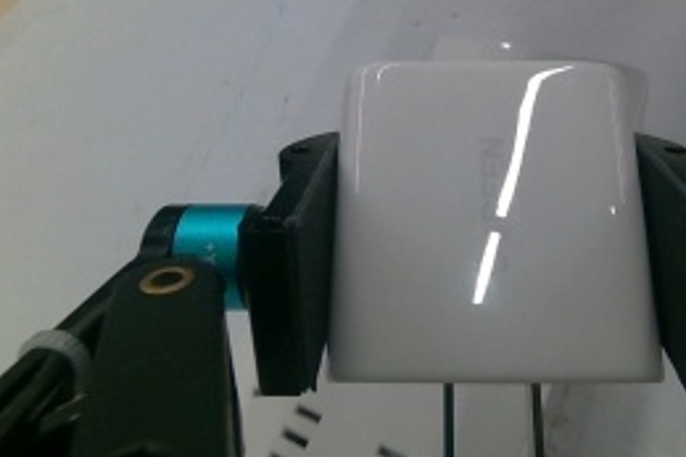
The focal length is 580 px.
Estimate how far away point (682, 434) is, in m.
0.158
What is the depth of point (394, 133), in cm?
8.1
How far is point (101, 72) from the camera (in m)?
0.307
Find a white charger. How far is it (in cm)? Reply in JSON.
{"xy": [494, 283], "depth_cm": 7.3}
